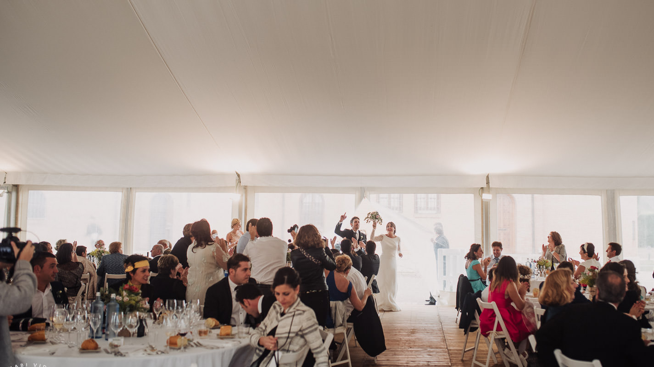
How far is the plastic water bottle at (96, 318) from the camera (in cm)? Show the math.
Opposite edges: (98, 291), (95, 338)
Actual size ≈ 29.8 cm
Size in the image = √((98 − 95)² + (338 − 291)²) = 47 px
Focal length ≈ 530 px
Distance from the camera = focal length × actual size / size in the image = 530 × 29.8 / 47 = 336.0 cm
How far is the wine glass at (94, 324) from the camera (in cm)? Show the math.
Opposite edges: (95, 312), (95, 338)
Actual size ≈ 15.8 cm
Size in the image = 338 − 312 = 26 px
Distance from the camera = focal length × actual size / size in the image = 530 × 15.8 / 26 = 322.1 cm
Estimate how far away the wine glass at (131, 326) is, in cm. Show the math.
Opposite edges: (130, 312), (130, 337)
Actual size ≈ 15.9 cm
Size in the image = 337 − 312 = 25 px
Distance from the camera = focal length × actual size / size in the image = 530 × 15.9 / 25 = 337.1 cm
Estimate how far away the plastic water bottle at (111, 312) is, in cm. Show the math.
Opposite edges: (113, 293), (111, 337)
Actual size ≈ 28.0 cm
Size in the image = √((113 − 111)² + (337 − 293)²) = 44 px
Distance from the camera = focal length × actual size / size in the image = 530 × 28.0 / 44 = 337.3 cm
